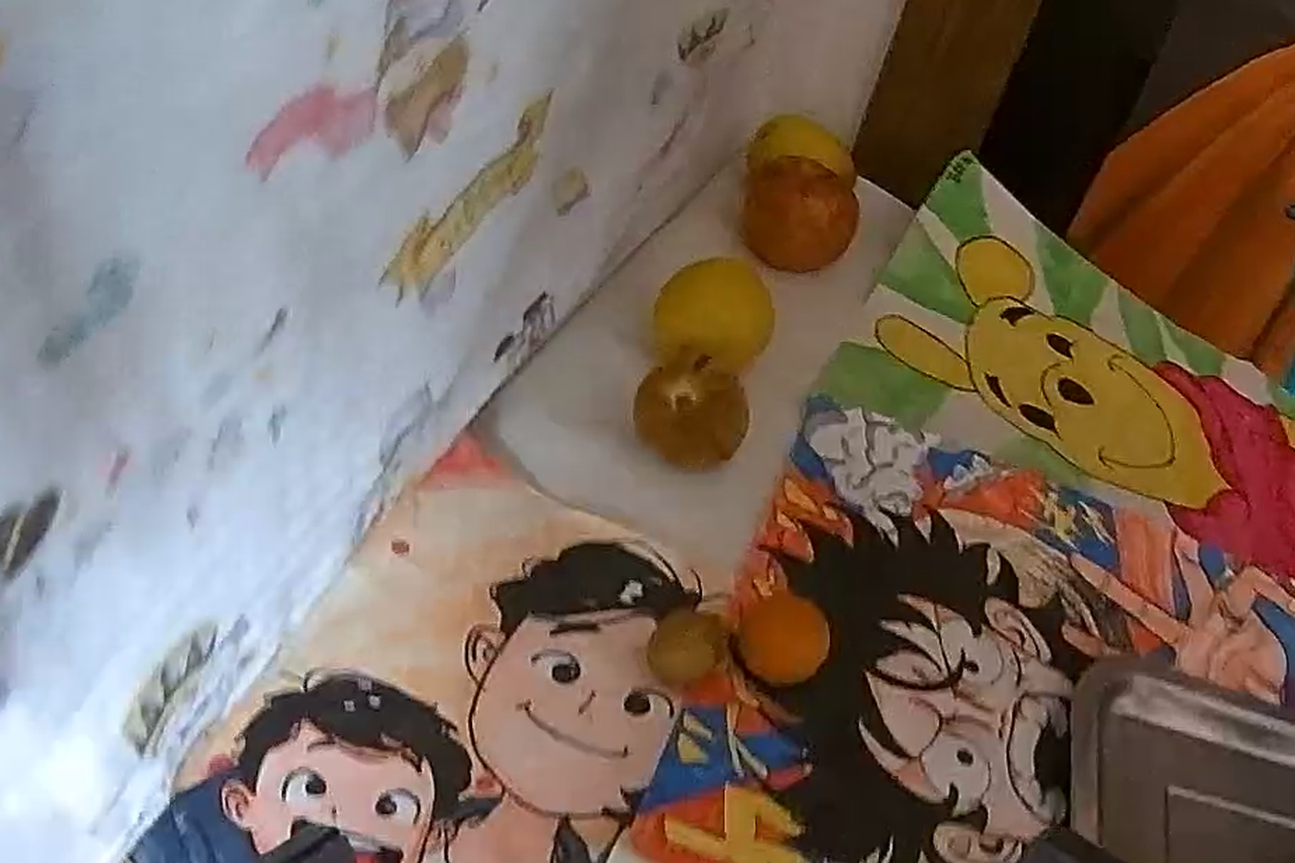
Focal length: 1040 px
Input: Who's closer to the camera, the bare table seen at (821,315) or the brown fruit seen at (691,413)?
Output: brown fruit
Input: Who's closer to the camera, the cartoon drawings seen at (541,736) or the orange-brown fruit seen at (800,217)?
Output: cartoon drawings
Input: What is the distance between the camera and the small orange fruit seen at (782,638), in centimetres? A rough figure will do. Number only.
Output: 37
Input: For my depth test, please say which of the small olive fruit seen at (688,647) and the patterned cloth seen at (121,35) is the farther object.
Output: small olive fruit
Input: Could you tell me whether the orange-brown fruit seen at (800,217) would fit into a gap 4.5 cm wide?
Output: No
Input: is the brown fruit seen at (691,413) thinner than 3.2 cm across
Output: No
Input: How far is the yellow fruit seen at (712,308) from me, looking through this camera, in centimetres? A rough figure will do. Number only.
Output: 45
